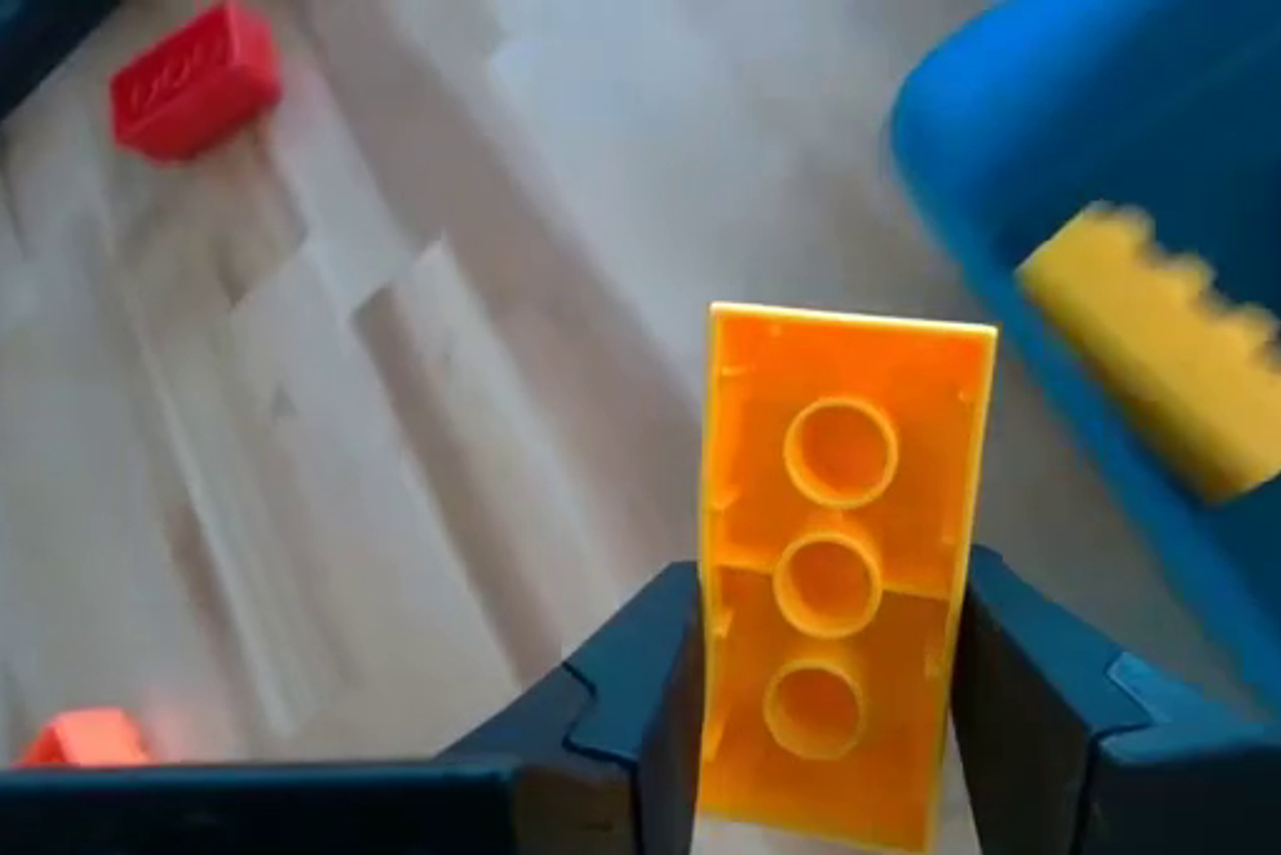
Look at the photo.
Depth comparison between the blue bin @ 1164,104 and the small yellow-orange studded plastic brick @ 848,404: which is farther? The blue bin.
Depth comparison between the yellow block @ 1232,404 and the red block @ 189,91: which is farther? The red block.
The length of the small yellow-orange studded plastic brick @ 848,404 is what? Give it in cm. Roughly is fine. 6 cm.
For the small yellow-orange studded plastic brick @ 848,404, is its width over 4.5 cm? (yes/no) No.
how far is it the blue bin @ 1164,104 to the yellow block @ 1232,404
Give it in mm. 88 mm.
